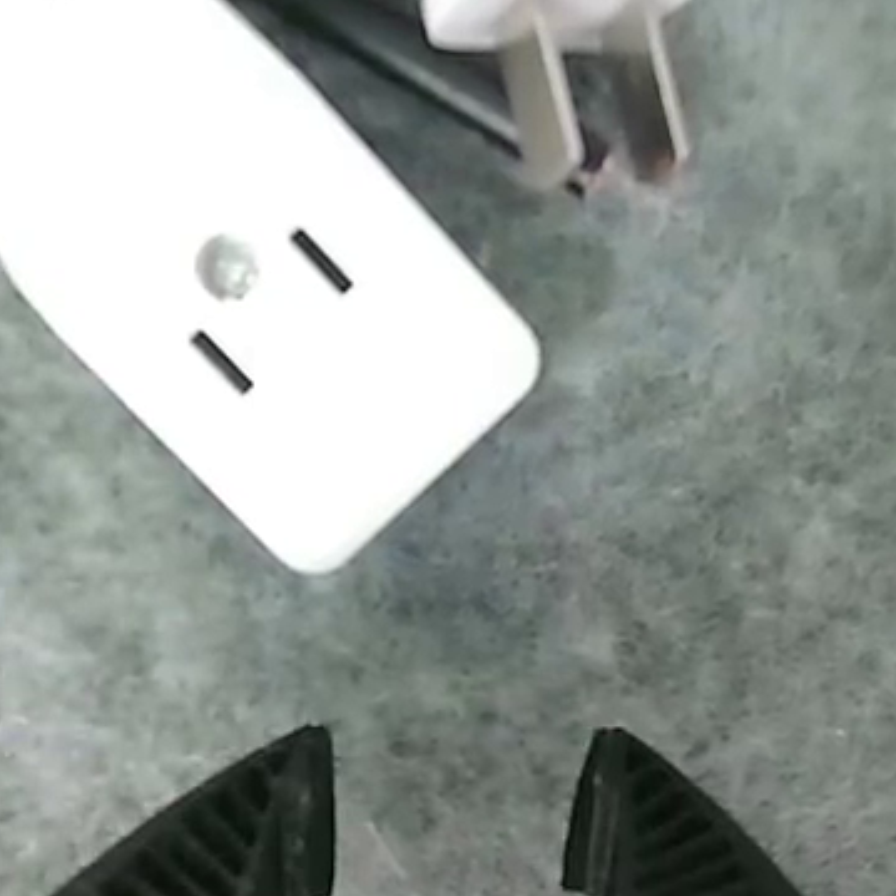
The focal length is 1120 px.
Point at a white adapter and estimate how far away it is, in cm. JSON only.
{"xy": [172, 195], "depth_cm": 9.4}
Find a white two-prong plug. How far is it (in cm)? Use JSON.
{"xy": [521, 26], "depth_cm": 10.0}
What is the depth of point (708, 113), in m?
0.11
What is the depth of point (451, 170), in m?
0.11
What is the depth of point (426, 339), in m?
0.10
